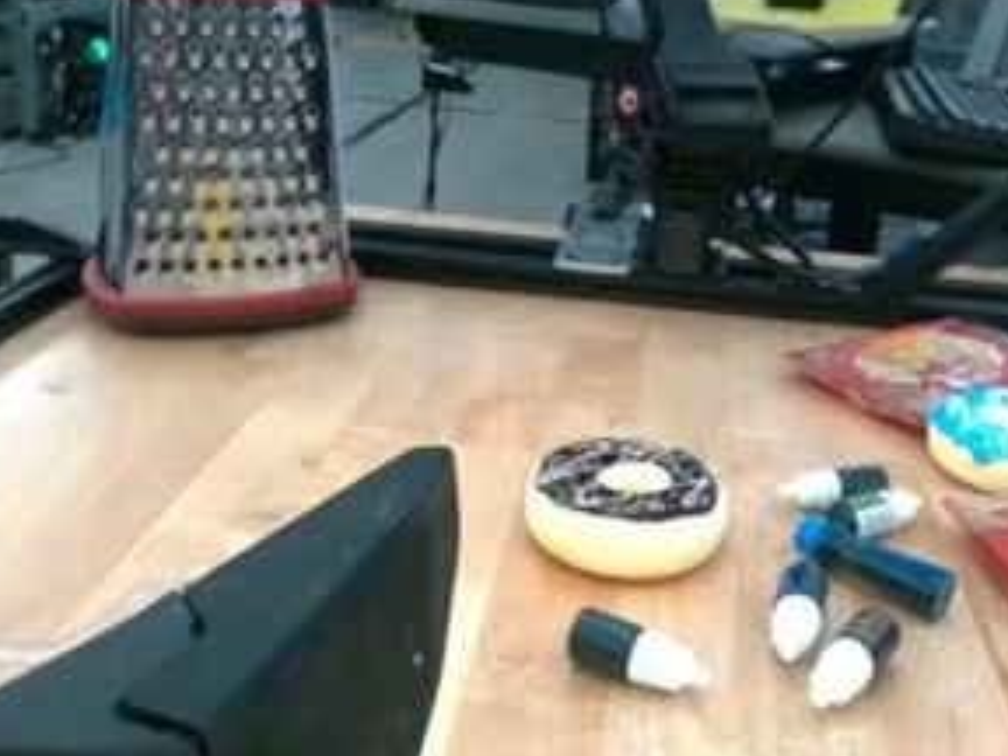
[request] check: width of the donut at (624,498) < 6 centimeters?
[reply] no
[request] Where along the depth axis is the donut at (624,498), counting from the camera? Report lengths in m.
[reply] 0.450 meters
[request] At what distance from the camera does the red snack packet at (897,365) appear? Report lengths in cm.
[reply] 66.9 centimeters
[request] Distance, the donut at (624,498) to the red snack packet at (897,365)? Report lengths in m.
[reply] 0.272 meters
